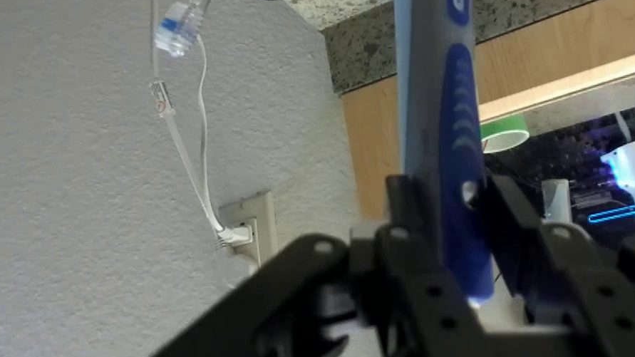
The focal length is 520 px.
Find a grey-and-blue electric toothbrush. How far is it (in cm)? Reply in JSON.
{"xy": [429, 51], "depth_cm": 16.3}
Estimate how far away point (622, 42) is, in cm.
41.6
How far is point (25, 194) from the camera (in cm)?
72.0
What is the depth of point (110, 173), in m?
0.657
